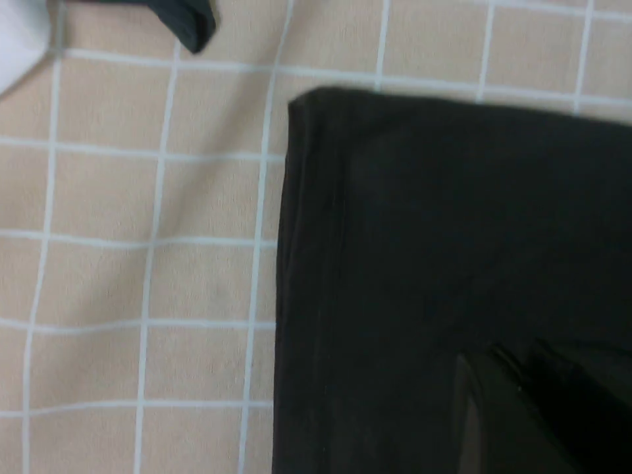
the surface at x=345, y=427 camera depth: 10.5 inches
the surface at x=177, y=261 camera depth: 10.1 inches
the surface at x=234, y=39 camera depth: 9.7 inches
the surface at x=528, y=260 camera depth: 10.8 inches
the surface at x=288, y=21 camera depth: 9.9 inches
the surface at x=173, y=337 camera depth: 10.3 inches
